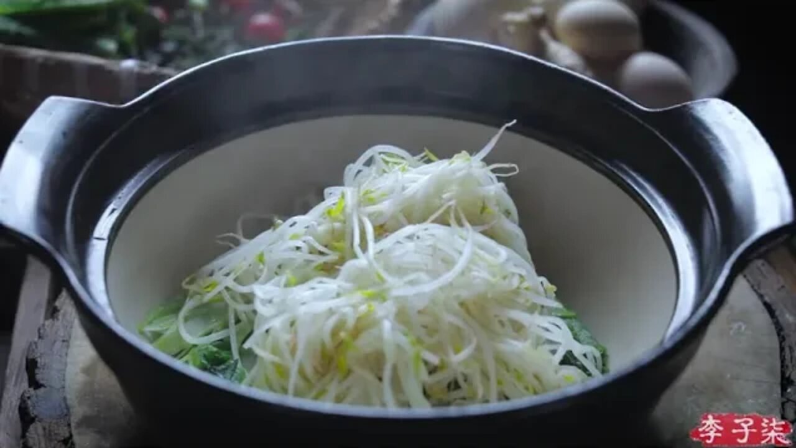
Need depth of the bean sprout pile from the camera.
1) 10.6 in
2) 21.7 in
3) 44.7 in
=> 2
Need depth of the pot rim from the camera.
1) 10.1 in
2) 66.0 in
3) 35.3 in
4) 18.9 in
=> 4
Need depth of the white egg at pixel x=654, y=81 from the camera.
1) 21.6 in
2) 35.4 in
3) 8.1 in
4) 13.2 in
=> 2
